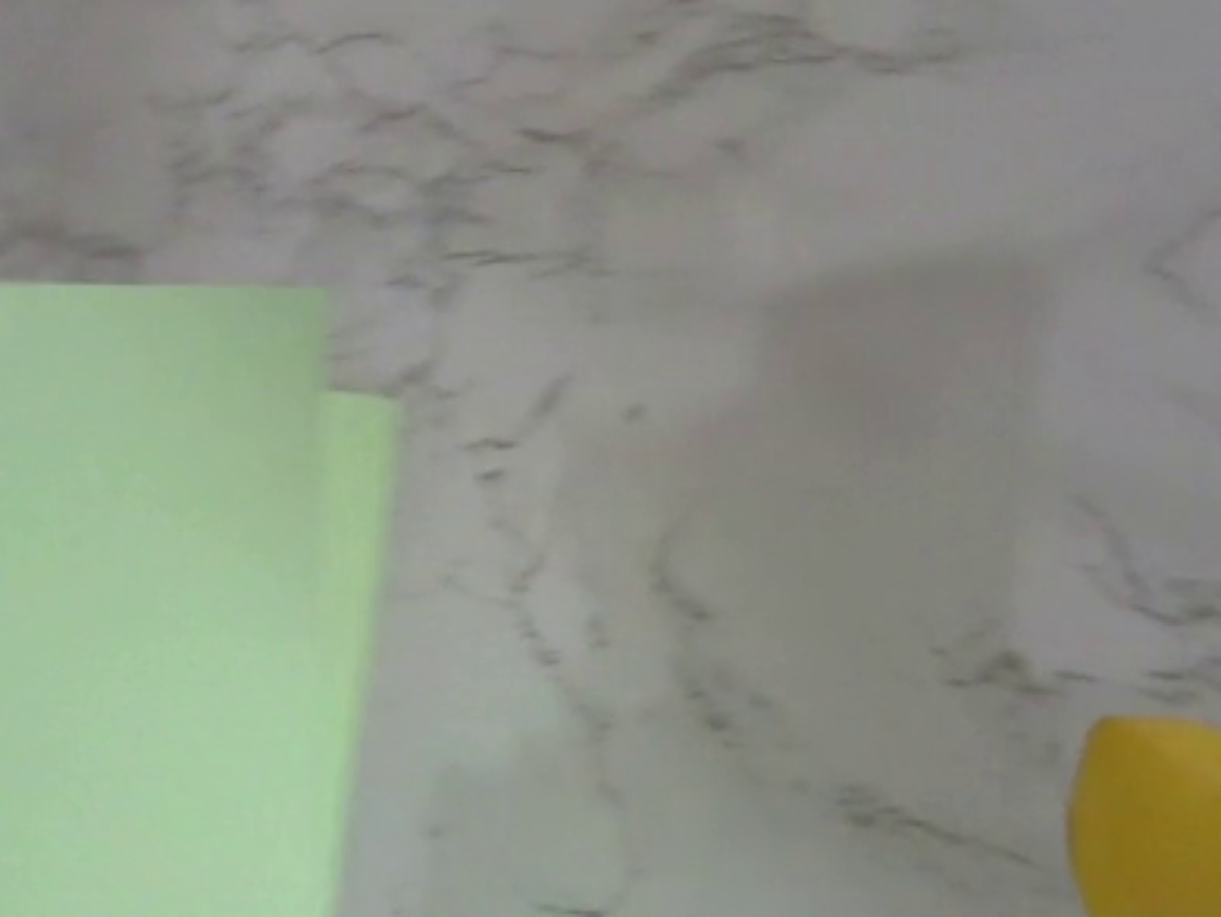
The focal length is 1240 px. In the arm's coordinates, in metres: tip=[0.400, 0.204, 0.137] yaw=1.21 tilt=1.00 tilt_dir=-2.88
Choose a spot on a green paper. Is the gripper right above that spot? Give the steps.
Green paper: at (32, 508)
Going straight down, the gripper lands at: (1086, 743)
Offset right in the image ≈ -0.084 m
Offset up in the image ≈ 0.028 m
Image right, in the arm's axes = (cos(yaw), sin(yaw)) = (cos(1.21), sin(1.21)) = (0.353, 0.936)
Image up, in the arm's axes = (-sin(yaw), cos(yaw)) = (-0.936, 0.353)
Move = offset right × image right + offset up × image up = -0.084 × (0.353, 0.936) + 0.028 × (-0.936, 0.353) = (-0.056, -0.069) m
Goal = tip + move = (0.400, 0.204) + (-0.056, -0.069) = (0.344, 0.135) m
Length of the move = √((-0.056)² + (-0.069)²) = 0.089 m
Lined up (within 0.02 m)? 0.089 ≥ 0.02, so no
